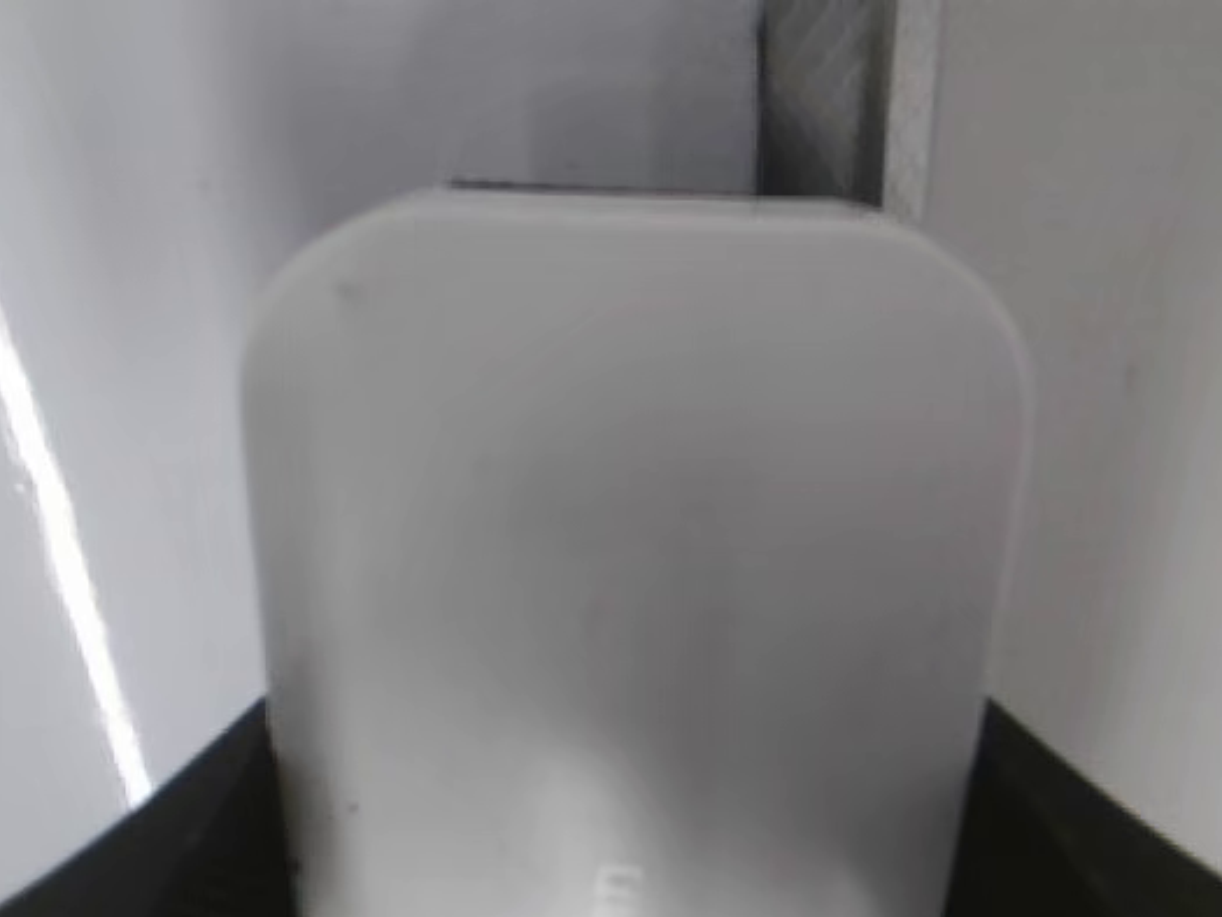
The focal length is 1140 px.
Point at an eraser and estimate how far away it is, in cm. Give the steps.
Position in the image: (620, 771)
Opposite edges: (266, 654), (988, 654)
Apparent span = 988 - 266 = 722 px
Physical span: about 6.1 cm
Distance = focal length * physical span / apparent span = 1140 * 6.1 / 722 = 9.6 cm
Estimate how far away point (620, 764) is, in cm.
9.8
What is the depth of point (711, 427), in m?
0.089
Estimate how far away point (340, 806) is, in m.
0.100
